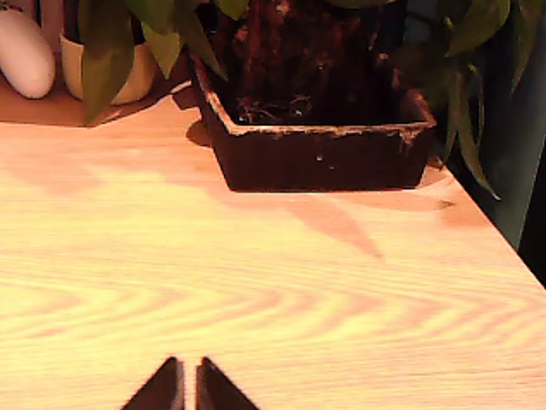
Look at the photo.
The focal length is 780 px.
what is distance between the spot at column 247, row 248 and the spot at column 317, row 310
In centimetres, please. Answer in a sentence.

The distance separating the spot at column 247, row 248 and the spot at column 317, row 310 is roughly 5.7cm.

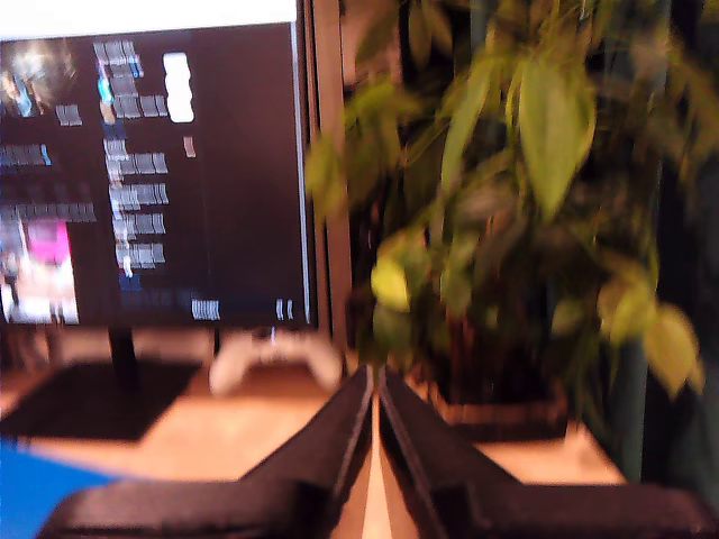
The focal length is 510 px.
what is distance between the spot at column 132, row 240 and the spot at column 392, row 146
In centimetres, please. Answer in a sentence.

The distance separating the spot at column 132, row 240 and the spot at column 392, row 146 is roughly 27.7cm.

